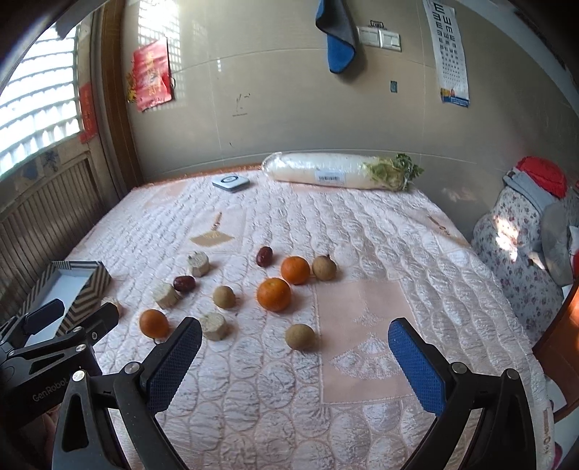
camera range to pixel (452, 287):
22.1 cm
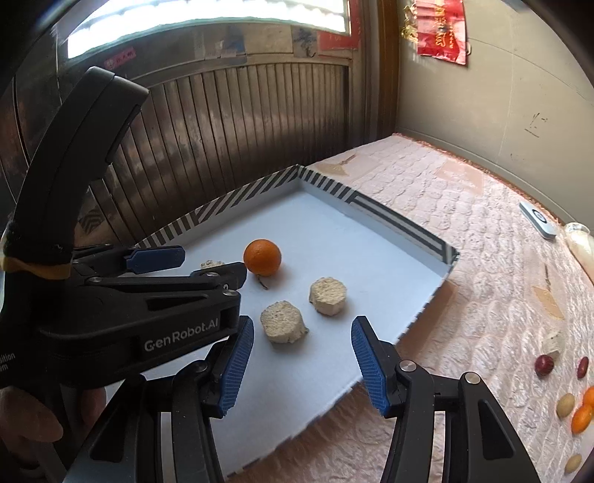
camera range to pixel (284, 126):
42.5 cm
